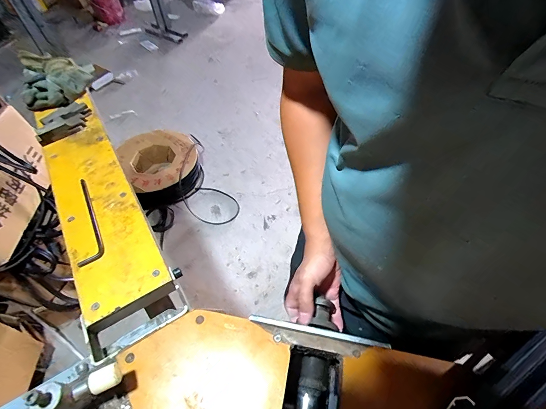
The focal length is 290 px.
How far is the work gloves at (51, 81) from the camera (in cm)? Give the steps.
Endpoints: (23, 79), (92, 79)
True size ≈ 16.4 cm
Size in pixels = 92 - 23 = 69 px
Distance = focal length × true size / size in pixels = 290 × 16.4 / 69 = 68.9 cm
